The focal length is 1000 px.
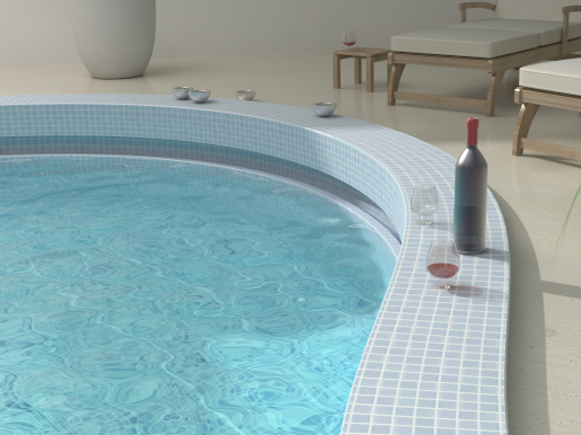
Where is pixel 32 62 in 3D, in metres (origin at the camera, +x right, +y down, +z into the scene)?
(-2.21, -1.32, 8.50)

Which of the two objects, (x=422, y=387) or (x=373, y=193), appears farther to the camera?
(x=373, y=193)

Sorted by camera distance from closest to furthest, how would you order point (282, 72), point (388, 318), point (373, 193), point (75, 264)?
point (388, 318)
point (75, 264)
point (373, 193)
point (282, 72)

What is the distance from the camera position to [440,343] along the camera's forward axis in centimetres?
256

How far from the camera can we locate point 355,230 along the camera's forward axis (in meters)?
4.63

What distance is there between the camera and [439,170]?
4.29m

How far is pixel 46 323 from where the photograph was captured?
143 inches

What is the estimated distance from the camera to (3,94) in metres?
7.07

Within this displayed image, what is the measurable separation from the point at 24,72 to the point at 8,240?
3.81m

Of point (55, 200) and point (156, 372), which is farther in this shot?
point (55, 200)

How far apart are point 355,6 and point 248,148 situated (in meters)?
3.70

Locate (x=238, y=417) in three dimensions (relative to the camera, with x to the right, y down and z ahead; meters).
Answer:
(-0.15, 0.58, 2.91)

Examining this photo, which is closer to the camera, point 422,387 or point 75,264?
point 422,387

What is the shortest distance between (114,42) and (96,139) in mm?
1372

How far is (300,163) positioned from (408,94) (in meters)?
1.03

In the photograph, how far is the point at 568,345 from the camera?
272 cm

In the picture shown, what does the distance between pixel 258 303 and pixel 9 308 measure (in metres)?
0.95

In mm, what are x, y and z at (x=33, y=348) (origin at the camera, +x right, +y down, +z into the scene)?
(-882, 450, 3421)

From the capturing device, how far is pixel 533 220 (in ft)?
12.6

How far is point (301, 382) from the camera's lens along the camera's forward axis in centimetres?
312

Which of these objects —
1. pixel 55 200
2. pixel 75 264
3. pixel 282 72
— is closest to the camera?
pixel 75 264

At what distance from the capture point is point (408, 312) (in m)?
2.76

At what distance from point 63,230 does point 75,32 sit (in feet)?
10.5
